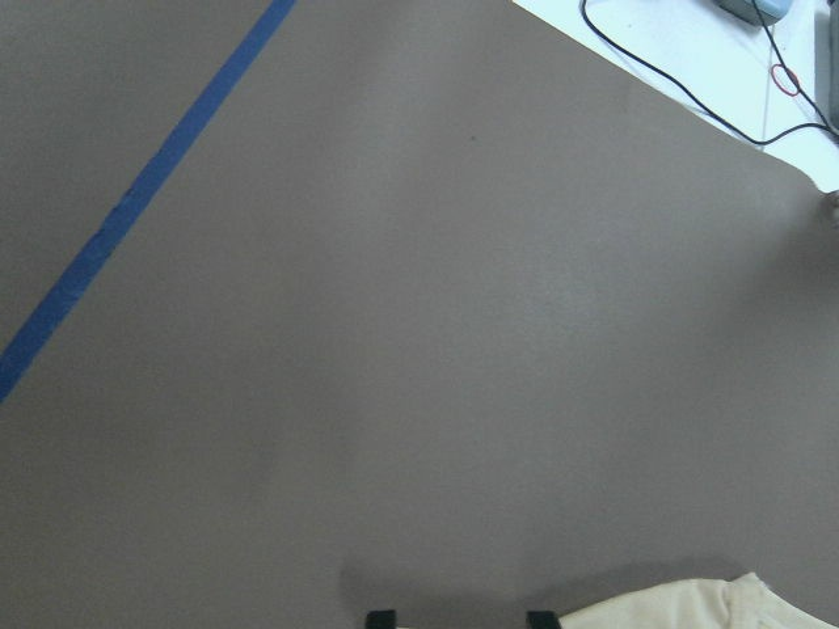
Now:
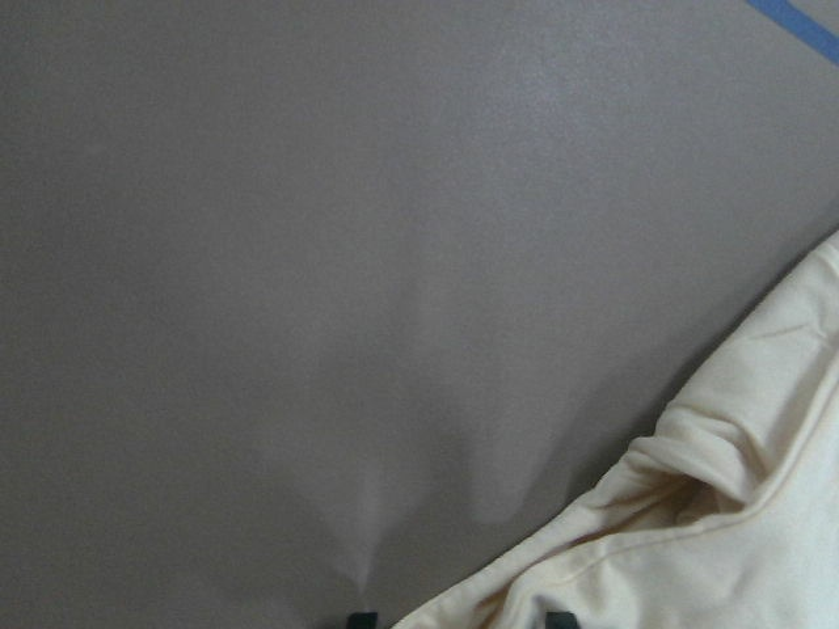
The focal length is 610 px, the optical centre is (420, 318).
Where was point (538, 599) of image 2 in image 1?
out of view
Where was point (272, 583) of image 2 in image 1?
out of view
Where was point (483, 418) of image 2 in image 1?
out of view
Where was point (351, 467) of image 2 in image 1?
out of view
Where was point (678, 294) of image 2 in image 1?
out of view
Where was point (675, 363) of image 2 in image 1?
out of view
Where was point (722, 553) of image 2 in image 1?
out of view
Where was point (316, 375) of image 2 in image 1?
out of view
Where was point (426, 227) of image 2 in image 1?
out of view
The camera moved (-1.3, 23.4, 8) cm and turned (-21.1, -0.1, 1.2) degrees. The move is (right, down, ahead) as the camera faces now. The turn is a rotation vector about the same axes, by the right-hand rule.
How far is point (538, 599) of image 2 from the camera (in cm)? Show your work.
Same point in image 1: out of view, so can't triangulate
Depth by eye ≈ 15.2 cm
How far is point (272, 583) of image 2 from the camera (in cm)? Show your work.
Same point in image 1: out of view, so can't triangulate
Depth by eye ≈ 14.8 cm
